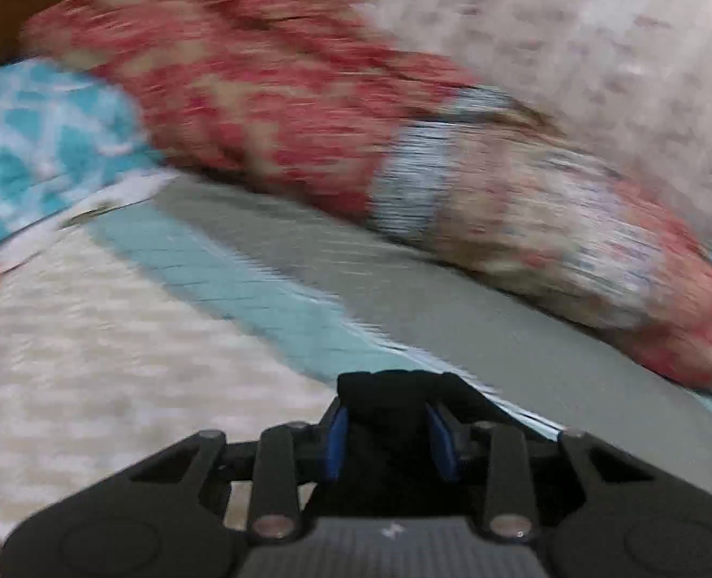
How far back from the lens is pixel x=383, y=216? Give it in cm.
approximately 48.5 cm
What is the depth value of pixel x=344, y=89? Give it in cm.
approximately 62.9 cm
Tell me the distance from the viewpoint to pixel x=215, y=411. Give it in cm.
approximately 24.3 cm
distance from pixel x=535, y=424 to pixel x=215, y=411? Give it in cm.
approximately 27.6 cm
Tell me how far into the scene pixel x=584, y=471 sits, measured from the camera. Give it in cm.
approximately 6.6 cm
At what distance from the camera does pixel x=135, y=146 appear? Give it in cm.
approximately 44.6 cm
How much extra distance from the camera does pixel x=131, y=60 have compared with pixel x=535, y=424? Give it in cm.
approximately 11.3 cm
